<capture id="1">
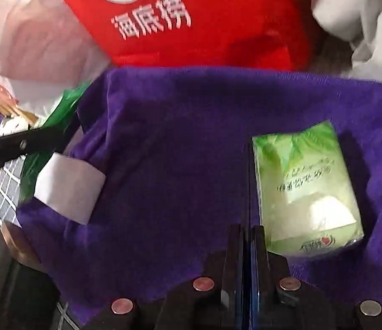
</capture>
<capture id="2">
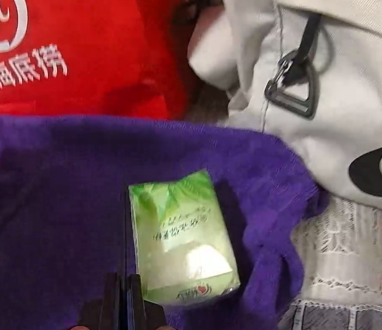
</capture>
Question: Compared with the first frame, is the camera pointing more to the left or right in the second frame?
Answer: Right.

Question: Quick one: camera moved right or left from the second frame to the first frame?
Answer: Left.

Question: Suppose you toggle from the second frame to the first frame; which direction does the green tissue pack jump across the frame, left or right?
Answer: Right.

